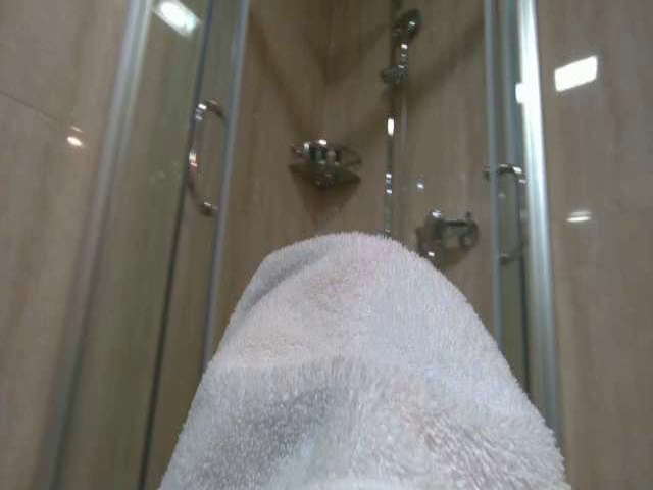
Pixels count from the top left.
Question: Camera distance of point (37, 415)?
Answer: 59.0 centimeters

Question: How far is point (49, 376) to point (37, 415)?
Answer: 5.2 centimeters

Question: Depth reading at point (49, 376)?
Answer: 60.3 centimeters

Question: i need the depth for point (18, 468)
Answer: 57.3 centimeters

